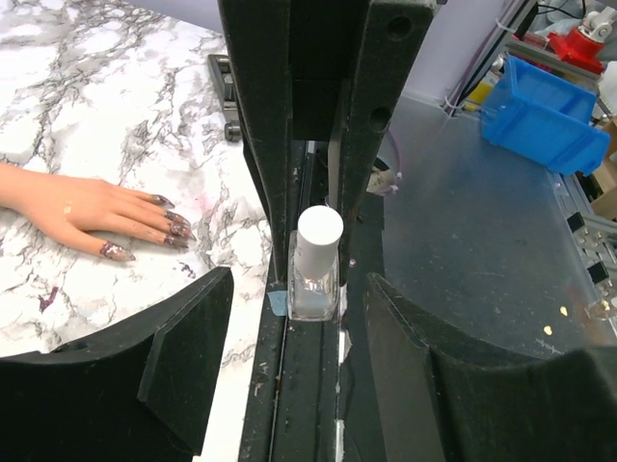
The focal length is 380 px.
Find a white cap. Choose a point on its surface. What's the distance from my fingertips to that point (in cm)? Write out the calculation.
Where the fingertips would meet: at (294, 283), depth: about 14.9 cm
White cap: at (320, 221), depth: about 12.8 cm
Ahead = object depth - fingertip depth = 12.8 - 14.9 = -2.1 cm
Right of the fingertips: about 1.0 cm
Down from the fingertips: about -2.3 cm
Total distance = sqrt(ahead^2 + right^2 + down^2) = sqrt((-2.1)^2 + 1.0^2 + (-2.3)^2) = 3.3 cm
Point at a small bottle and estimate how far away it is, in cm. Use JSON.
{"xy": [313, 244], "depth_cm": 12.5}
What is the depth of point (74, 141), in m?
0.478
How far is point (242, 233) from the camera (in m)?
0.475
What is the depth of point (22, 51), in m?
0.543
